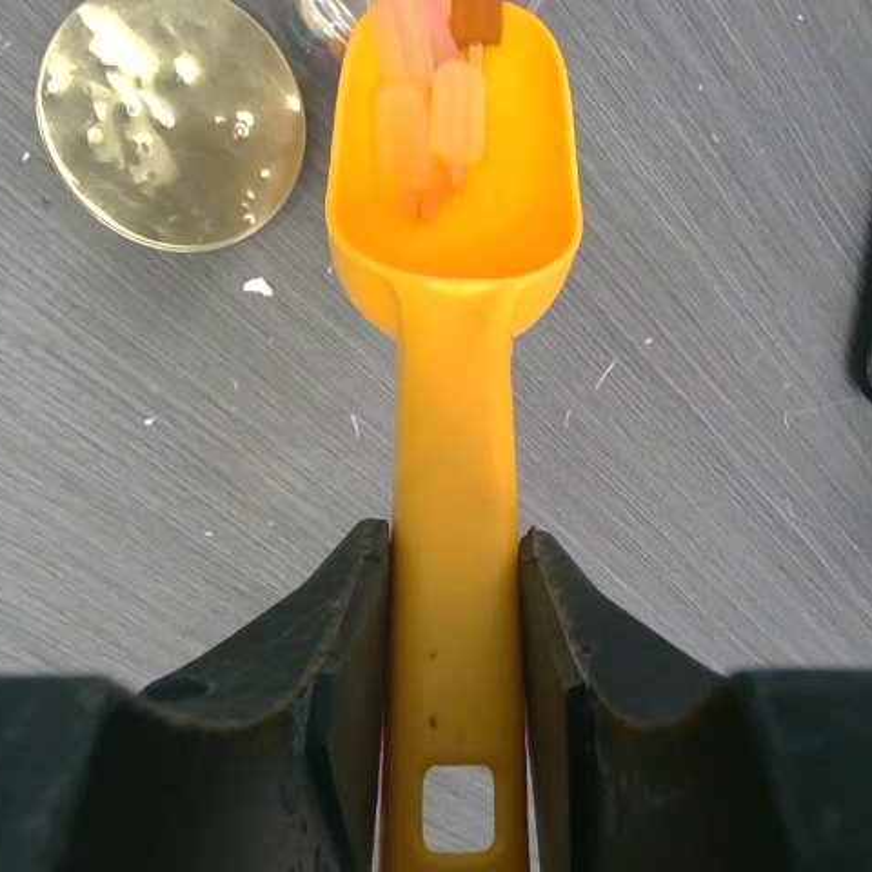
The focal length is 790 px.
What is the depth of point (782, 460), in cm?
40.2
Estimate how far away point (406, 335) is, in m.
0.15
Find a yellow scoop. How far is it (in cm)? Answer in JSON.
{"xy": [516, 217], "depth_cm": 19.4}
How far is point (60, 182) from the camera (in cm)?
25.6
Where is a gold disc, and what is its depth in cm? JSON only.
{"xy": [168, 91], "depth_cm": 25.0}
